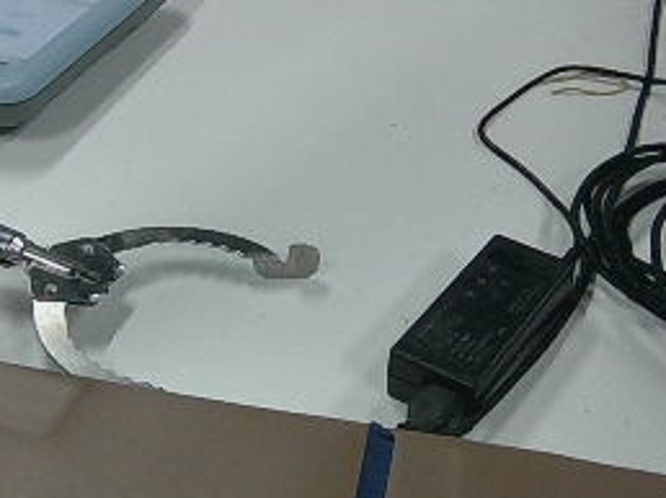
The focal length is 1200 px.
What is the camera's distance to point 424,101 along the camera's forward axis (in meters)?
0.760

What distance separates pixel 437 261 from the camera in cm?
63.4

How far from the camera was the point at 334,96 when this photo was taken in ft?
2.504

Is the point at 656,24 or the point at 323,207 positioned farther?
the point at 656,24

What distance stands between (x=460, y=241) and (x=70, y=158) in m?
0.233

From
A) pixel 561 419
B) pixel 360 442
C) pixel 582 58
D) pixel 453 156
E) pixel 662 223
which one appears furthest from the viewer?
pixel 582 58

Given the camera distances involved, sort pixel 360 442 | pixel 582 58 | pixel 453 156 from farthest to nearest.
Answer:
pixel 582 58 > pixel 453 156 > pixel 360 442

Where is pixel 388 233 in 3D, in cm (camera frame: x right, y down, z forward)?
(3.0, -0.8, 65.2)

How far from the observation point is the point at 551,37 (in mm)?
833

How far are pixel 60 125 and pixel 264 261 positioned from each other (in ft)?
0.637

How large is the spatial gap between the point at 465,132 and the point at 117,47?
24.7 cm

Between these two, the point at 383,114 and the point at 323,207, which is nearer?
the point at 323,207

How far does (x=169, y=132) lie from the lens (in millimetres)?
725

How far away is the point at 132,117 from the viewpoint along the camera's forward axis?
0.738 m

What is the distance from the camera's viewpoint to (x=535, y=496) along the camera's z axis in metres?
0.413

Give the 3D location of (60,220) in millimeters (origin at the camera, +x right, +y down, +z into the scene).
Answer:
(-148, -15, 655)

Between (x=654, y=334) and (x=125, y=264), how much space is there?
0.271 m

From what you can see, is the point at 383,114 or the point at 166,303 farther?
the point at 383,114

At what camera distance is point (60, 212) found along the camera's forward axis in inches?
25.94

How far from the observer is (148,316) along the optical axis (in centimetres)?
59.4

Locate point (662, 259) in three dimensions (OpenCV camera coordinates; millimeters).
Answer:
(173, 5, 632)

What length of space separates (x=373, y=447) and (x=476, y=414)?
0.365ft
